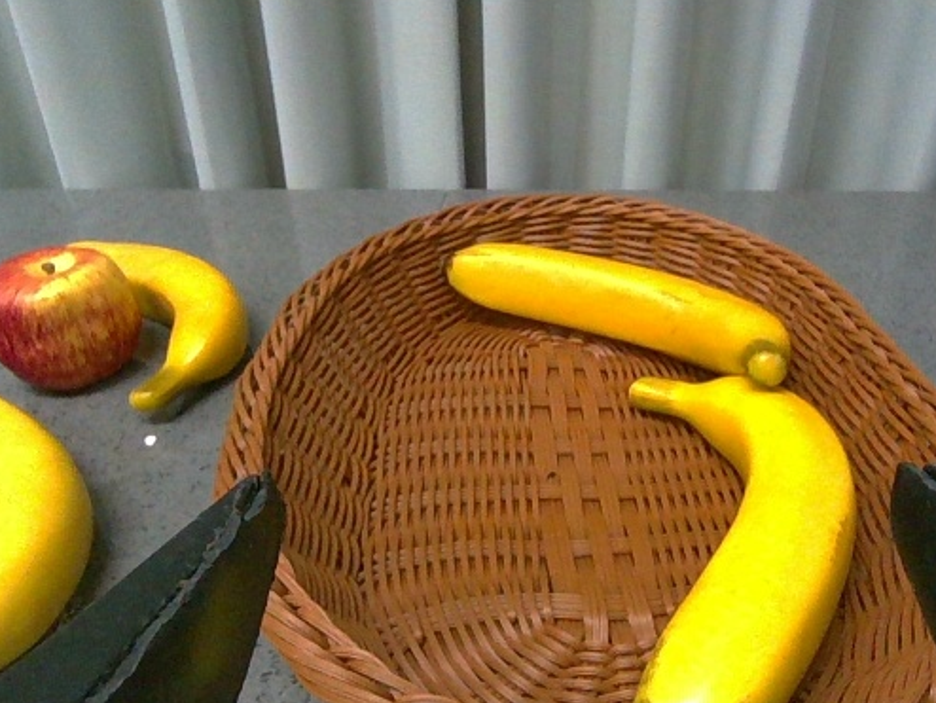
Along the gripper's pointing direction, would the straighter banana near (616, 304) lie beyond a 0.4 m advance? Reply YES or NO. NO
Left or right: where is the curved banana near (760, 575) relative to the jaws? right
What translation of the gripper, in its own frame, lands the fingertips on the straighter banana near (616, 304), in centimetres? right 4.8 cm, down 11.5 cm and forward 25.7 cm
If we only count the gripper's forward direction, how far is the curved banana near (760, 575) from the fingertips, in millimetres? about 85 mm
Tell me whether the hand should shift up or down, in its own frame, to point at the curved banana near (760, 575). down
